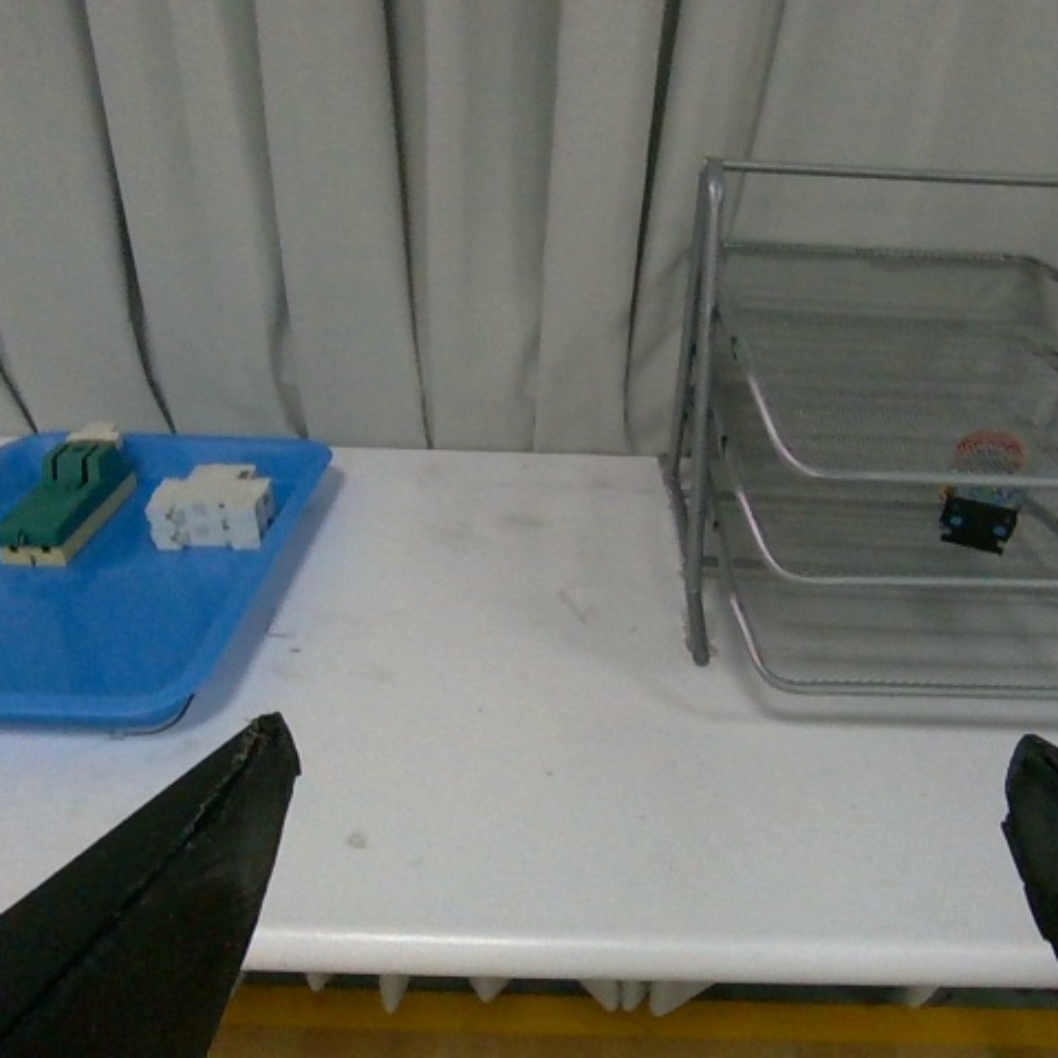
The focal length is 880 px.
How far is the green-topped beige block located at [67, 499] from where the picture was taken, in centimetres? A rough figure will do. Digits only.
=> 62
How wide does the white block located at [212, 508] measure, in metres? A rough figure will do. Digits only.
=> 0.09
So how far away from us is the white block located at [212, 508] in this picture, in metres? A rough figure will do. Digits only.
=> 0.61
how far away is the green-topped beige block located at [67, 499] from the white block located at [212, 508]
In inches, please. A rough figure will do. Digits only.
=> 4
